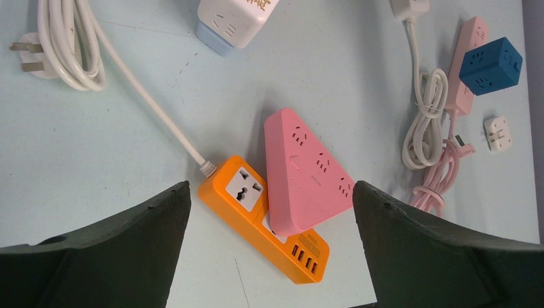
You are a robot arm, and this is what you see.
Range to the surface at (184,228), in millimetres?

about 140mm

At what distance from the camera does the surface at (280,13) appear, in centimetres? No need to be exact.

about 35cm

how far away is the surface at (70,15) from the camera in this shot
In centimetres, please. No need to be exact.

about 22cm

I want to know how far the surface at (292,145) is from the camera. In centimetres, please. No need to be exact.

about 29cm

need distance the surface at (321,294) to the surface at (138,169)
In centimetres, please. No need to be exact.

about 26cm

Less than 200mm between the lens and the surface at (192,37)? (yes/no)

no

